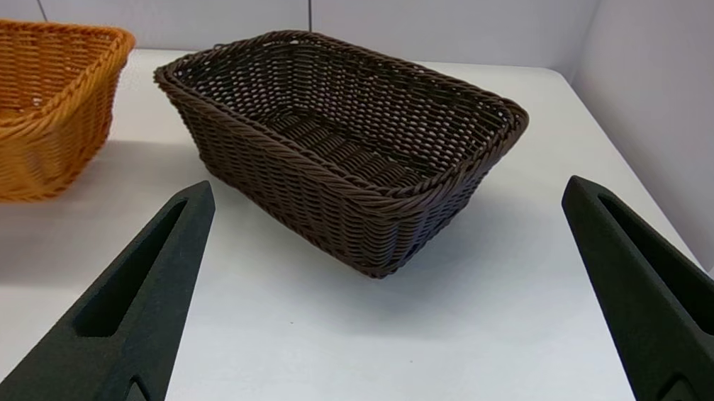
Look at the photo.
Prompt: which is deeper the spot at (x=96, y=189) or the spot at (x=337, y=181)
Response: The spot at (x=96, y=189)

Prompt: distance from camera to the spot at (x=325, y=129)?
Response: Approximately 532 millimetres

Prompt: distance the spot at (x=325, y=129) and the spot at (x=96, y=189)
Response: Approximately 247 millimetres

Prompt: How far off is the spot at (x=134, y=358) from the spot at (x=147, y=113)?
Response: Approximately 564 millimetres

